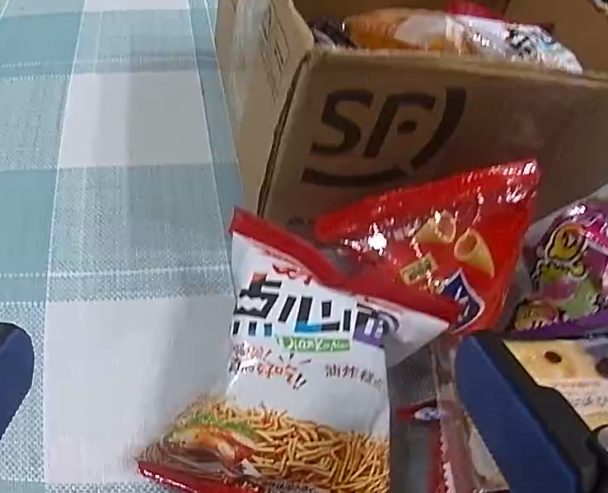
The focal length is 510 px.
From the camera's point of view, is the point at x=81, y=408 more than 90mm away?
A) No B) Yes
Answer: B
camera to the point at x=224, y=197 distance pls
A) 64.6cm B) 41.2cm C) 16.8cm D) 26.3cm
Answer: D
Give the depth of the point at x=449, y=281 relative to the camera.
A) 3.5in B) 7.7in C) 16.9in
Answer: B
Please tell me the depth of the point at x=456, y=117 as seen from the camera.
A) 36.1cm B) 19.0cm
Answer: B
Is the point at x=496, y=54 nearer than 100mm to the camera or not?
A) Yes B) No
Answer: B
